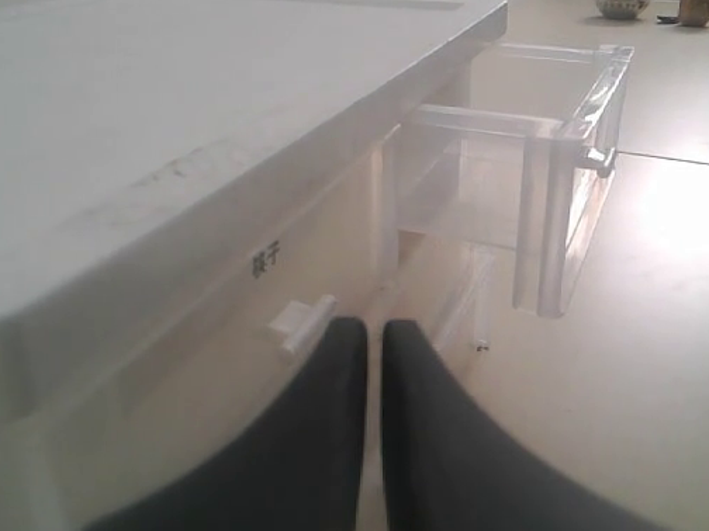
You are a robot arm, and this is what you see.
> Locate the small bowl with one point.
(x=622, y=0)
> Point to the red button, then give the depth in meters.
There isn't a red button in this view.
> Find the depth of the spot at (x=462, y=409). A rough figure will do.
That's 0.09 m.
